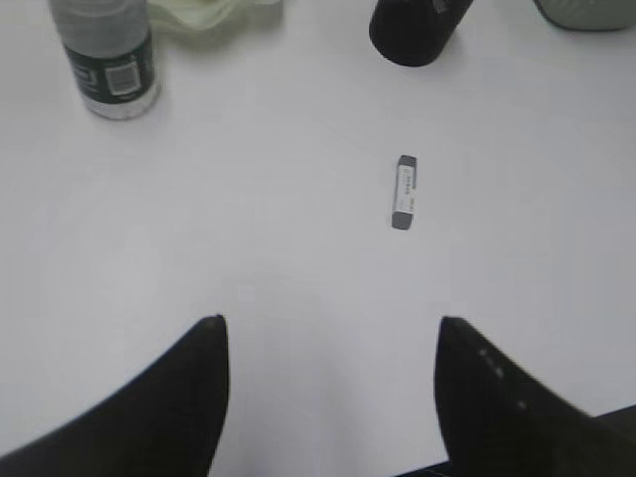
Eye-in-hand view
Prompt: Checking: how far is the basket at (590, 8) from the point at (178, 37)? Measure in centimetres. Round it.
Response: The straight-line distance between the basket at (590, 8) and the point at (178, 37) is 41cm.

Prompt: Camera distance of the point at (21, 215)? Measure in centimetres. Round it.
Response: The point at (21, 215) lies at roughly 36cm from the camera.

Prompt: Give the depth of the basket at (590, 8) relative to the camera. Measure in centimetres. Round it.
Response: From the lens, the basket at (590, 8) is about 50cm away.

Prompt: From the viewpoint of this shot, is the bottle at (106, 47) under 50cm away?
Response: yes

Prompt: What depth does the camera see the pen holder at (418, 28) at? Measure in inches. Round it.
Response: In this image, the depth of the pen holder at (418, 28) is roughly 17in.

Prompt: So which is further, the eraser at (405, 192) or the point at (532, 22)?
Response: In this photo, of the eraser at (405, 192) and the point at (532, 22), the more distant one is the point at (532, 22).

